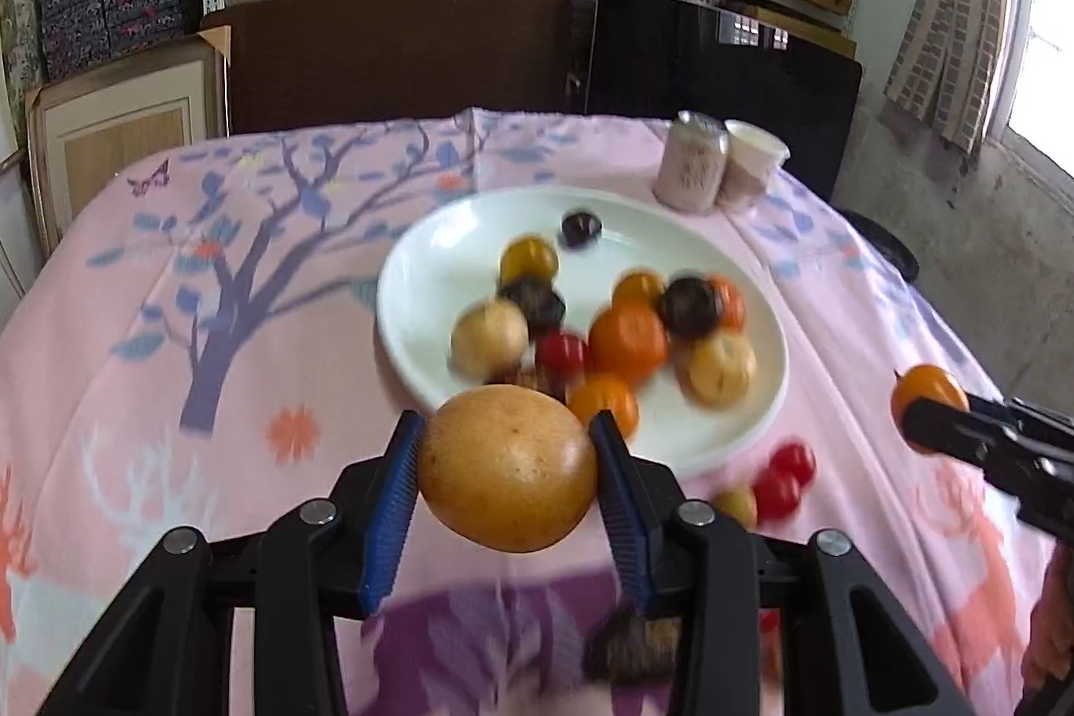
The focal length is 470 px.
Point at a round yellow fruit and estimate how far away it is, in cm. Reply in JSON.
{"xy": [505, 458], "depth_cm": 9.7}
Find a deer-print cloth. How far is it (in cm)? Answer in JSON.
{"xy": [190, 368], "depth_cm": 24.5}
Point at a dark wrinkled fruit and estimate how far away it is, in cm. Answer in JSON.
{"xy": [689, 309], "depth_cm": 25.1}
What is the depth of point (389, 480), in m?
0.088
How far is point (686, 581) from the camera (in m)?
0.061
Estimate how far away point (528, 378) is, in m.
0.231
